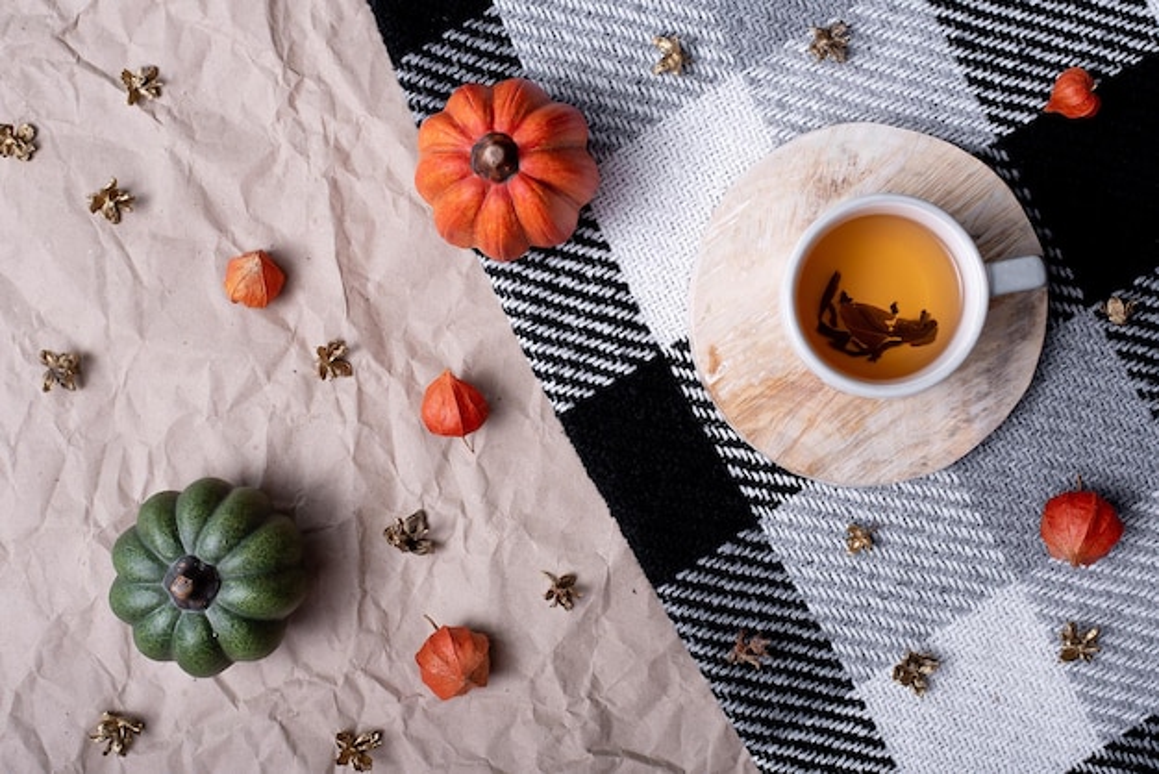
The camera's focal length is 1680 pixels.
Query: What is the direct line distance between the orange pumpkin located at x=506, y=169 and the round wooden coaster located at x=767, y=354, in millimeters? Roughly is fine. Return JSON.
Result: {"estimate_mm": 133}
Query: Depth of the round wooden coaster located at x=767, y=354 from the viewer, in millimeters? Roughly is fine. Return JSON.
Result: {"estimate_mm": 697}
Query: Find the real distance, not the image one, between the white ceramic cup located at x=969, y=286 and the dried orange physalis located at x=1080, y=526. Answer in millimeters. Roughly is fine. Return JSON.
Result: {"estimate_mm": 127}
